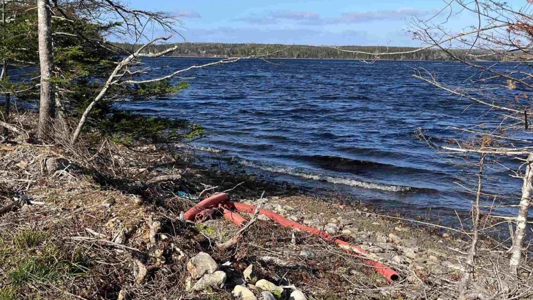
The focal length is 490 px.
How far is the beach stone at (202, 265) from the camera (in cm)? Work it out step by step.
Edges: (190, 276), (214, 259)
Actual size ≈ 26.4 cm
Apparent size = √((214 − 190)² + (276 − 259)²) = 29 px
Distance = focal length × actual size ÷ apparent size = 490 × 26.4 ÷ 29 = 446.1 cm
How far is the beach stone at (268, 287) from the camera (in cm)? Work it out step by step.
Edges: (256, 282), (282, 293)
Actual size ≈ 25.5 cm
Apparent size = √((282 − 256)² + (293 − 282)²) = 28 px
Distance = focal length × actual size ÷ apparent size = 490 × 25.5 ÷ 28 = 446.2 cm
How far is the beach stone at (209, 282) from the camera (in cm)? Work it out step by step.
Edges: (192, 285), (226, 279)
Actual size ≈ 30.0 cm
Apparent size = √((226 − 192)² + (285 − 279)²) = 35 px
Distance = focal length × actual size ÷ apparent size = 490 × 30.0 ÷ 35 = 420.0 cm
